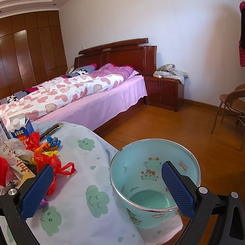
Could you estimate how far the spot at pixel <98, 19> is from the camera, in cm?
approx. 219.7cm
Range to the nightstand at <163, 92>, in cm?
approx. 183.1cm
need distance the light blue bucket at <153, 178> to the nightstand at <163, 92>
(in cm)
approx. 160.7cm
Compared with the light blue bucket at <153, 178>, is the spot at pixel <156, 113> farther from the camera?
yes
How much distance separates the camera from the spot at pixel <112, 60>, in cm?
approx. 225.1cm
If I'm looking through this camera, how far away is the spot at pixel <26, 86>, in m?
approx. 2.654m
